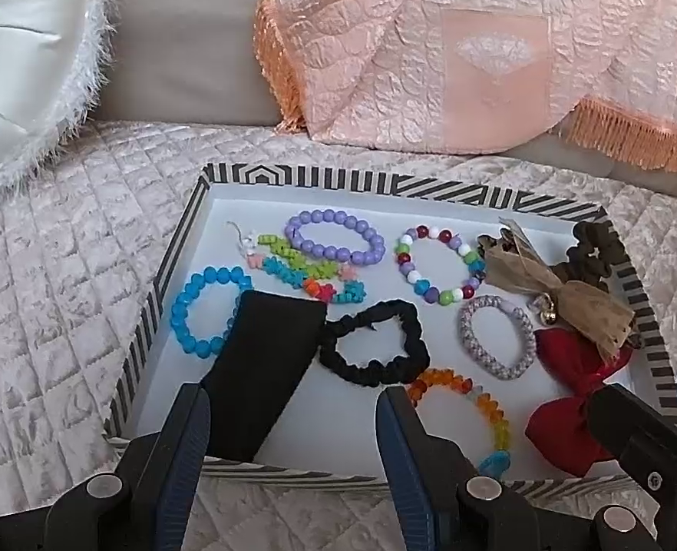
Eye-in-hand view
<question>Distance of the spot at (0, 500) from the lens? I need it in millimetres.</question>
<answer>195 millimetres.</answer>
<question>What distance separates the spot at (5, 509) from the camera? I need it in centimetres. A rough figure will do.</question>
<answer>19 centimetres.</answer>
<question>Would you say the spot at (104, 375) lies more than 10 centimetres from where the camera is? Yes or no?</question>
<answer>Yes.</answer>
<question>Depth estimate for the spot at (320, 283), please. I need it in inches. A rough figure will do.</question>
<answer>13 inches.</answer>
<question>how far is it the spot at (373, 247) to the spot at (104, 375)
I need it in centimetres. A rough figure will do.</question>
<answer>20 centimetres.</answer>
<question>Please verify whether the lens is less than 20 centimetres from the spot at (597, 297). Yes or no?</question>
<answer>No.</answer>
